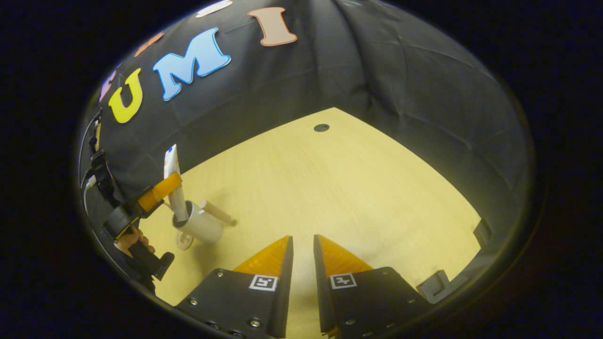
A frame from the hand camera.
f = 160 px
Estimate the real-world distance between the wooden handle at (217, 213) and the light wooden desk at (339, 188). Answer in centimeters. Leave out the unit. 24.9
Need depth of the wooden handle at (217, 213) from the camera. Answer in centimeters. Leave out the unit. 24.5
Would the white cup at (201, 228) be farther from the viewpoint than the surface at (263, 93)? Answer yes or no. No.
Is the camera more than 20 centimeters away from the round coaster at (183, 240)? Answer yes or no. Yes.
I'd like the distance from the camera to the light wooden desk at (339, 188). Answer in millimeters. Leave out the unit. 304
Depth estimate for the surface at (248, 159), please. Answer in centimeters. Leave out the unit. 46.5
